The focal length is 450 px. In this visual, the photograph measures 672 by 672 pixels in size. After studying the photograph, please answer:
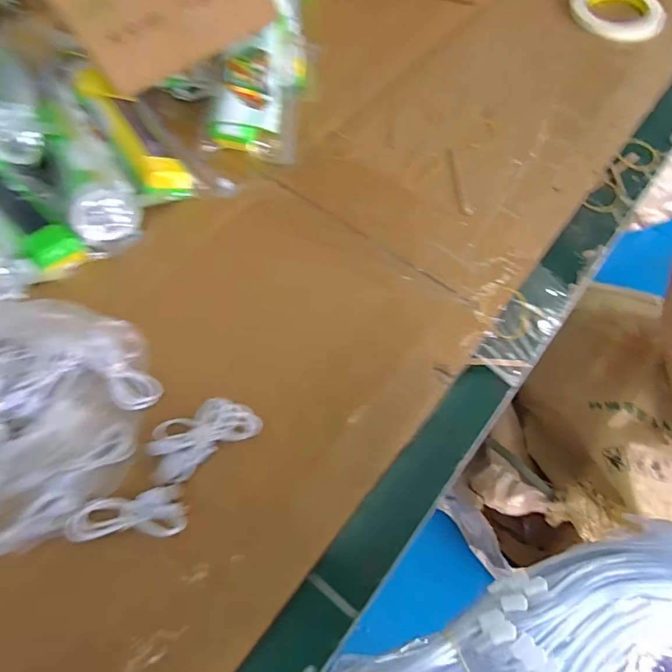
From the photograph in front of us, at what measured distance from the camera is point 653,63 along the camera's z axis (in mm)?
546

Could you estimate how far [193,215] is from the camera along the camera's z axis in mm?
432

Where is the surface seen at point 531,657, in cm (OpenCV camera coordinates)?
(8.6, 14.0, 19.9)

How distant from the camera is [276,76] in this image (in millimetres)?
467

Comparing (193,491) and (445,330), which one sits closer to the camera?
(193,491)

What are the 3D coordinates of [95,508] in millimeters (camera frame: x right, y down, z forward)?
(-169, 121, 319)

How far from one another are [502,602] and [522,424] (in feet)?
2.929

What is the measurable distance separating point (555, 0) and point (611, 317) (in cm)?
64.4

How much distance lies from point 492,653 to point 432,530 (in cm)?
84.4

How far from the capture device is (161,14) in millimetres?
397

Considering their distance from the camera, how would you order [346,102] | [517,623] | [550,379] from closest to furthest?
[517,623]
[346,102]
[550,379]

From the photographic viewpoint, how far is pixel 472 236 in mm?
433

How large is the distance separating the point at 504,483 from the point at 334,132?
0.696 meters

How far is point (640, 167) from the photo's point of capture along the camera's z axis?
0.500 meters

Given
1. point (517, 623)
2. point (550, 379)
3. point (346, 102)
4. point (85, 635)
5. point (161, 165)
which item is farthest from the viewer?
point (550, 379)

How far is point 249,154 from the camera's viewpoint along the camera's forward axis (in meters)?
0.459

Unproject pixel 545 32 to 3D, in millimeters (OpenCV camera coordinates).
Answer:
(265, -385, 575)

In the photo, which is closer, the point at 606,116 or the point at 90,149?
the point at 90,149

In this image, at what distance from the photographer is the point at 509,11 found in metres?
0.594

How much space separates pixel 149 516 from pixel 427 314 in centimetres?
26.4

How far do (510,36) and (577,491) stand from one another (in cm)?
72.8

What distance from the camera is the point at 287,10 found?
48.1 cm

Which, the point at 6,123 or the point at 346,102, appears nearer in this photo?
the point at 6,123
